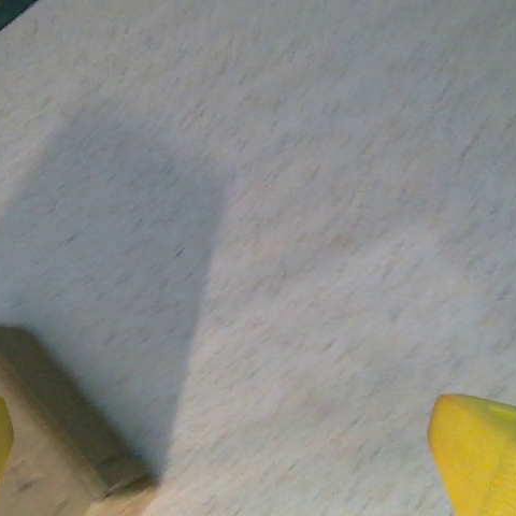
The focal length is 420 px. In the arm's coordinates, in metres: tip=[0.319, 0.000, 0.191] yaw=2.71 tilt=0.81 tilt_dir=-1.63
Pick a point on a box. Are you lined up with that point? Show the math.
Box: at (28, 429)
Spot straight below the gripper: (326, 395)
Gap right in the image ≈ -0.179 m
Gap up in the image ≈ -0.020 m
Image right, in the arm's axes = (cos(yaw), sin(yaw)) = (cos(2.71), sin(2.71)) = (-0.908, 0.418)
Image up, in the arm's axes = (-sin(yaw), cos(yaw)) = (-0.418, -0.908)
Move = gap right × image right + gap up × image up = -0.179 × (-0.908, 0.418) + (-0.020) × (-0.418, -0.908) = (0.171, -0.057) m
New position = tip + move = (0.319, 0.000) + (0.171, -0.057) = (0.490, -0.057) m
Length of the move = √(0.171² + (-0.057)²) = 0.180 m
Lined up (within 0.02 m)? 0.180 ≥ 0.02, so no
